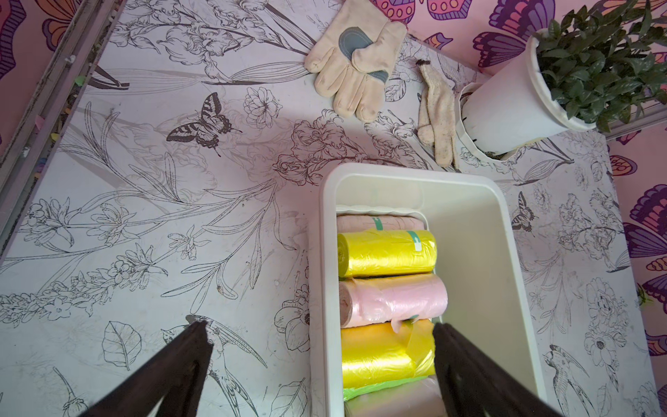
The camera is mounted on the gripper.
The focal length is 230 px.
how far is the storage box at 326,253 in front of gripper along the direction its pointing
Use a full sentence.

For the fingertips to be even with the storage box at 326,253, the arm must advance 8.2 cm.

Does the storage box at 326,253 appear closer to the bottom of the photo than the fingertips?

No.

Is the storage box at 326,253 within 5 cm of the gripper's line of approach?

Yes.

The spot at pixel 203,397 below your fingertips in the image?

Yes.

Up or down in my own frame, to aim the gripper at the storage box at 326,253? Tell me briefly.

You'd move down.

